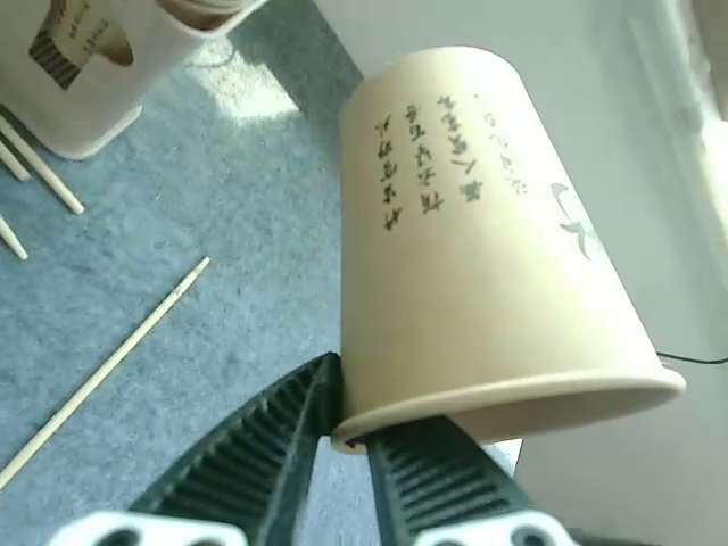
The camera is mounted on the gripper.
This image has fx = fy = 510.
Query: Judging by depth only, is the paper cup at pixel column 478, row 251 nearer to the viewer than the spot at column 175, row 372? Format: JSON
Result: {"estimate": true}
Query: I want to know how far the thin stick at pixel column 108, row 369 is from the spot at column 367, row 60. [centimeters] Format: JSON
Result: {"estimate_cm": 36.6}
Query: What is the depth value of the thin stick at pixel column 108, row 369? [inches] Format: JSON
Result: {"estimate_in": 11.8}
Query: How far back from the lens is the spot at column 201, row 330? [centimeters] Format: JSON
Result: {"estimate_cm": 34.9}
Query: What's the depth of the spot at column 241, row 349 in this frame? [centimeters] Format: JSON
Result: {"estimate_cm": 36.9}
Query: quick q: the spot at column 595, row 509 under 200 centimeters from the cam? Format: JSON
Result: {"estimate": true}
